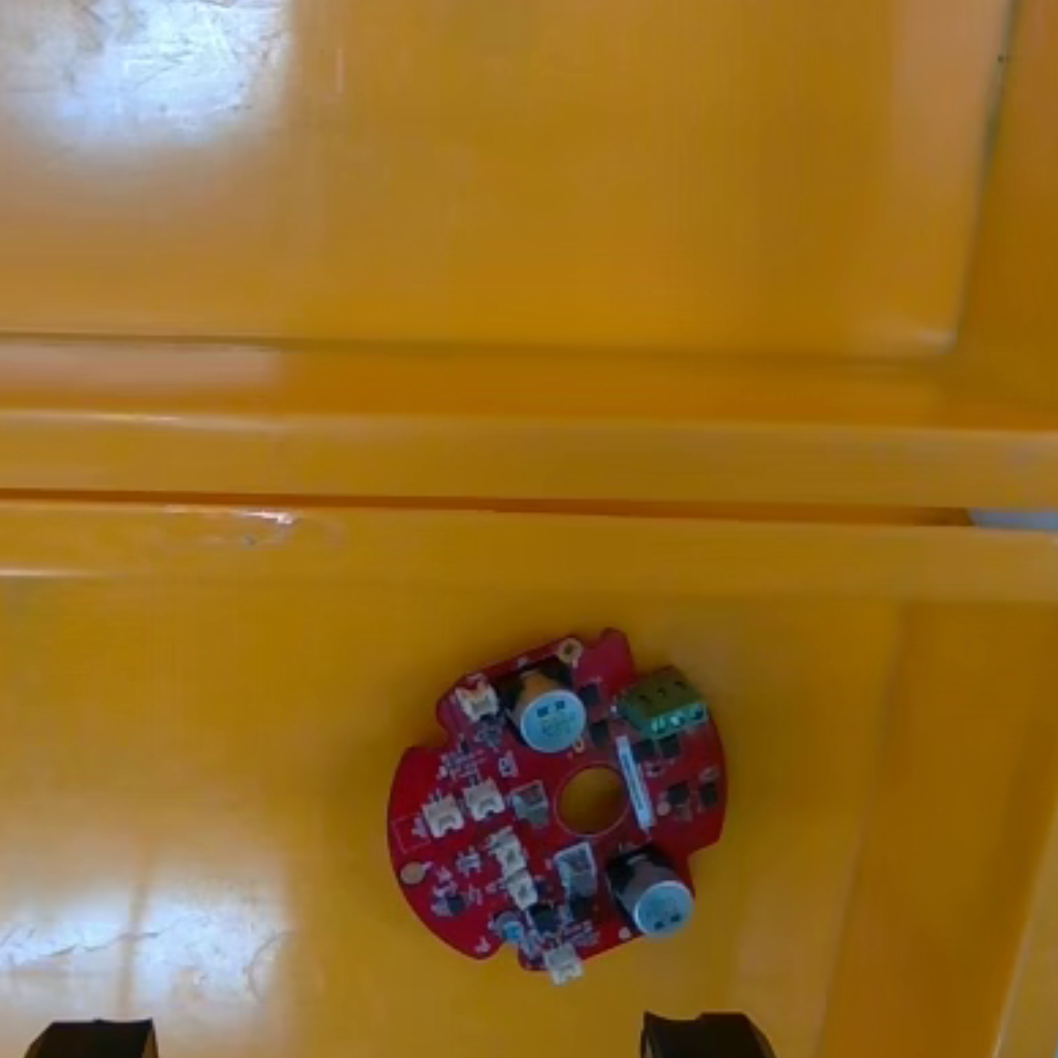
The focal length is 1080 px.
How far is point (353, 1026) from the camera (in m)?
0.304
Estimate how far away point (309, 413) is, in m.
0.188
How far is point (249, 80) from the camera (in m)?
0.229
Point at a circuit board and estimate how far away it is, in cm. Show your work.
Location: (508, 819)
Endpoints: (400, 881), (717, 734)
Size in the image = sqrt((717 - 400)^2 + (881 - 734)^2) = 349 px
True size: about 9.0 cm
Distance from the camera = focal length * true size / size in the image = 1080 * 9.0 / 349 = 27.9 cm
